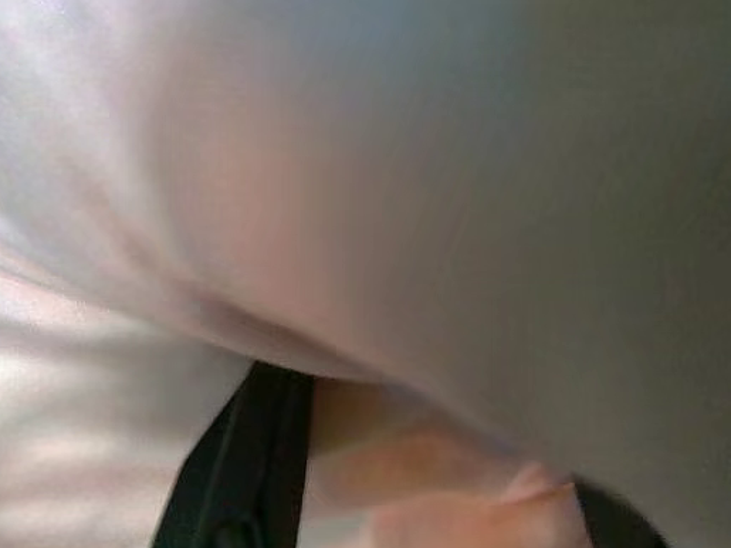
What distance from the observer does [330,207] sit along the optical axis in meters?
0.076

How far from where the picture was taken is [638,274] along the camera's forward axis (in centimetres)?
7.6

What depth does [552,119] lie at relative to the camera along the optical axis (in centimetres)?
7.3

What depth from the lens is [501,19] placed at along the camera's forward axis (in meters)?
0.072

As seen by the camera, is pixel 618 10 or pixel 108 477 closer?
pixel 618 10

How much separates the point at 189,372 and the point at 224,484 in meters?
0.022

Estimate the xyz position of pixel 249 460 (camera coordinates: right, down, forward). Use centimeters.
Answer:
(-1.4, 2.3, 7.2)

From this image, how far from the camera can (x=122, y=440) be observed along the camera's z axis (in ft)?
0.297

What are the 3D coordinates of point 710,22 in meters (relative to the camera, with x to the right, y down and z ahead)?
(0.043, -0.032, 0.071)

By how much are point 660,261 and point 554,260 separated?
1.4 centimetres

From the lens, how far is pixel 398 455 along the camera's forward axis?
0.095 metres

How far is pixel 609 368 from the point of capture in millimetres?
78

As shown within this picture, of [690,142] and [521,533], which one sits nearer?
[690,142]

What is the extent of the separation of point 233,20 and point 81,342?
0.164ft

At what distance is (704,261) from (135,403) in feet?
0.274

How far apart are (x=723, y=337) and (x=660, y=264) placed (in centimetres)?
1.2

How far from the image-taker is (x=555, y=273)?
77 millimetres

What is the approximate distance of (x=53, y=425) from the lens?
0.089 meters

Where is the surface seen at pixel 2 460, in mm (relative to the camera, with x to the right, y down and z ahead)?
(-55, 28, 88)
